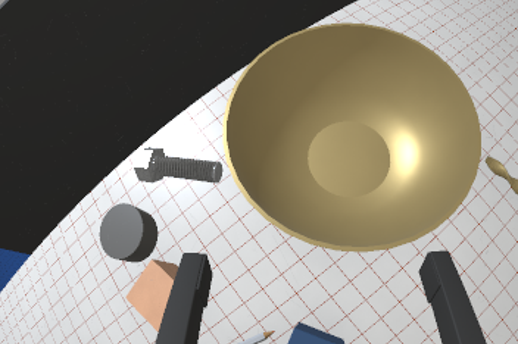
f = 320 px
If we only count the gripper's forward direction, how far is the bowl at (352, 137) from the fingertips?
~18.1cm

Find the left/right offset of the bolt at (161, 165) relative to the tips of the gripper.
Left by 13.3cm

The cylinder at (128, 233) closer than 28cm to the fingertips?
Yes

